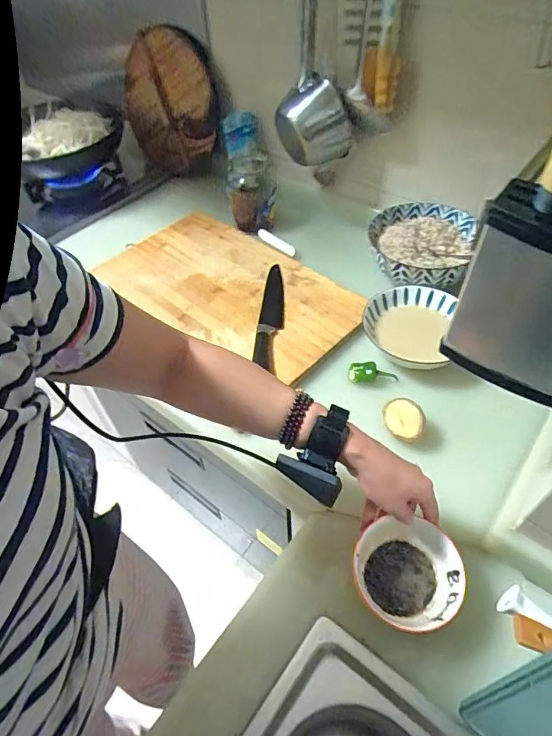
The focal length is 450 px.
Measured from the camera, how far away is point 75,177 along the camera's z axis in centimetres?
109.7

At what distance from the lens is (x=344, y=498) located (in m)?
0.58

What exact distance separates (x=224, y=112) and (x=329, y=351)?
0.62 meters

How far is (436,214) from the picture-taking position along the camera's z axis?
0.86 m

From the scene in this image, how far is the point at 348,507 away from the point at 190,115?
956 millimetres

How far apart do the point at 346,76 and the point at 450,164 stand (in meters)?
0.28

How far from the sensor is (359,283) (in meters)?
1.01

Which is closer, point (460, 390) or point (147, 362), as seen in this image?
point (147, 362)

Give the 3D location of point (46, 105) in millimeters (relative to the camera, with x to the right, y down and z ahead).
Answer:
(-560, -639, 1099)

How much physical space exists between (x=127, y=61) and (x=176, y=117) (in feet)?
0.61

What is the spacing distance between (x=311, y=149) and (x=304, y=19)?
0.20 m

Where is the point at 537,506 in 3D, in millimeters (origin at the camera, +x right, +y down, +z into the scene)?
(268, 142, 462)

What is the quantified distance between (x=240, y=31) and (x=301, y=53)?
0.662ft

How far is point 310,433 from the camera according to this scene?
1.489 ft

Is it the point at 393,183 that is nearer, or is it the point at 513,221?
the point at 513,221

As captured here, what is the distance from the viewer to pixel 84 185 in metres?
1.11

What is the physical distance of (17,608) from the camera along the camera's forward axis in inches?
11.42

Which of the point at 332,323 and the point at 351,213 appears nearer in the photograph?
the point at 332,323

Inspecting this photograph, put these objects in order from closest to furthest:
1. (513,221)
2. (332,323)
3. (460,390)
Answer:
1. (513,221)
2. (460,390)
3. (332,323)

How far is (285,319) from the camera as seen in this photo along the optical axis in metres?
0.78

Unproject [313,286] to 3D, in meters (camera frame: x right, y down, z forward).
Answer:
(0.069, -0.150, 0.831)

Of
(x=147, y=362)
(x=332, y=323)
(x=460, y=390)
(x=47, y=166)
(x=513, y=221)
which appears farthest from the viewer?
(x=47, y=166)

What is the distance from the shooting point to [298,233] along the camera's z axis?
3.506 ft
